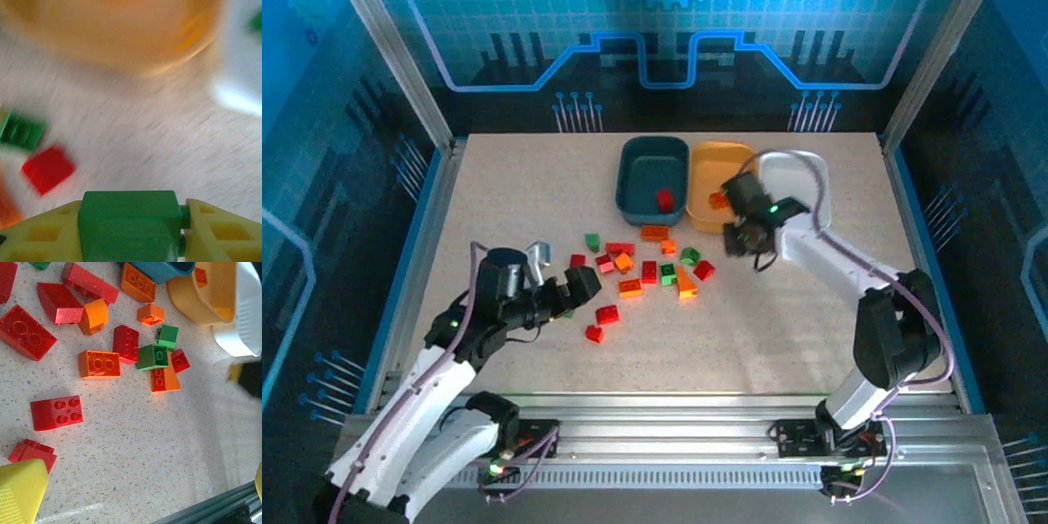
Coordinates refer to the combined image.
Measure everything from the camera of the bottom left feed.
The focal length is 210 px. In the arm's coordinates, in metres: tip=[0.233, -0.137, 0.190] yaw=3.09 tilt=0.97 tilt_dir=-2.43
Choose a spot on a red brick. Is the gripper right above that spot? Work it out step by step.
Red brick: at (55, 412)
Spot straight below the gripper: (32, 443)
Error right in the image ≈ 0.021 m
Error up in the image ≈ 0.030 m
Image right, in the arm's axes = (cos(yaw), sin(yaw)) = (cos(3.09), sin(3.09)) = (-0.999, 0.052)
Image up, in the arm's axes = (-sin(yaw), cos(yaw)) = (-0.052, -0.999)
Move = error right × image right + error up × image up = 0.021 × (-0.999, 0.052) + 0.030 × (-0.052, -0.999) = (-0.023, -0.029) m
Goal = tip + move = (0.233, -0.137) + (-0.023, -0.029) = (0.210, -0.166) m
Distance to move = √((-0.023)² + (-0.029)²) = 0.037 m
Lined up (within 0.02 m)? 0.037 ≥ 0.02, so no
